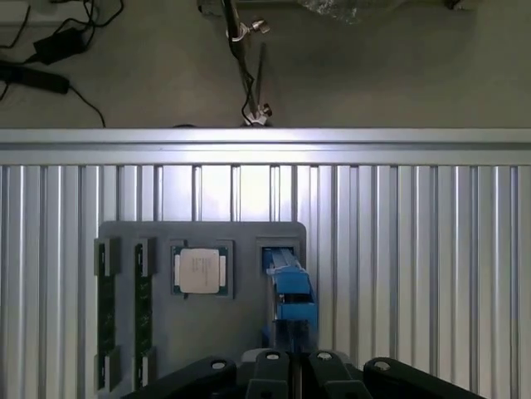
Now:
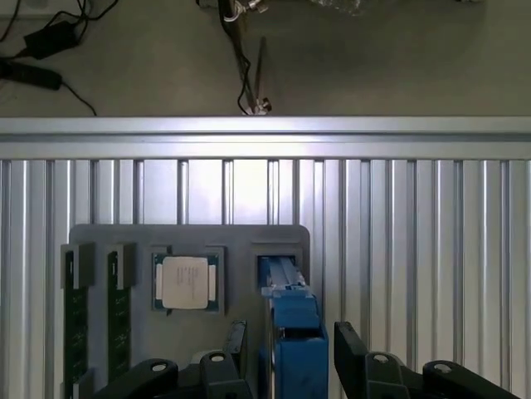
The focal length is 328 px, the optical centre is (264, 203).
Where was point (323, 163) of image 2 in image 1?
[317, 168]
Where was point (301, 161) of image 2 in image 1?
[299, 167]
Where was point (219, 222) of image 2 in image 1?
[228, 219]
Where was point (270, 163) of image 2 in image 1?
[272, 168]
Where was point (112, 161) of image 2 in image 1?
[135, 167]
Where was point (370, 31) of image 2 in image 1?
[366, 37]
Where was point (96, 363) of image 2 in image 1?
[122, 340]
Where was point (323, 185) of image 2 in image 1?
[318, 188]
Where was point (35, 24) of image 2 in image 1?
[43, 31]
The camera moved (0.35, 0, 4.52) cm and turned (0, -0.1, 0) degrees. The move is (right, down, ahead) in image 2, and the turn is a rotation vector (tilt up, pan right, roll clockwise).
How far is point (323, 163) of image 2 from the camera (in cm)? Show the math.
Same point in image 1: (317, 168)
Lens distortion: small
Corrected for the turn = (317, 168) rotated by (0, 0.1, 0) degrees = (318, 168)
Parallax in x = 318 - 323 = -5 px, too small to triangulate
Depth ~ 28.3 cm
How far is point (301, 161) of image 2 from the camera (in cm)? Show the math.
Same point in image 1: (299, 167)
Lens distortion: small
Corrected for the turn = (299, 167) rotated by (0, 0.1, 0) degrees = (300, 167)
Parallax in y = 167 - 161 = 6 px, too small to triangulate
Depth ~ 28.3 cm
